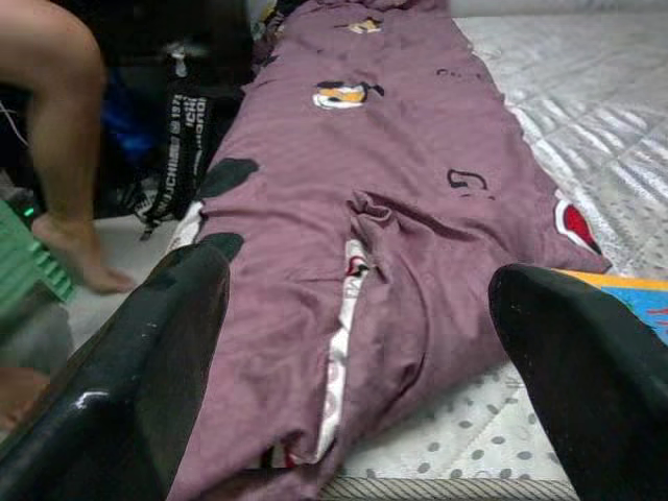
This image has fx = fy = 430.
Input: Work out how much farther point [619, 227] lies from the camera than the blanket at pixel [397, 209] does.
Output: Roughly 7.7 cm
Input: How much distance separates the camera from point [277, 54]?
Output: Roughly 93.7 cm
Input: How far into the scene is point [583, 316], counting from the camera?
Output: Roughly 7.0 cm
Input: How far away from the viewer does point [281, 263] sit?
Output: Roughly 37.2 cm
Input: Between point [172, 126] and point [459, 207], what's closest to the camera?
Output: Point [459, 207]
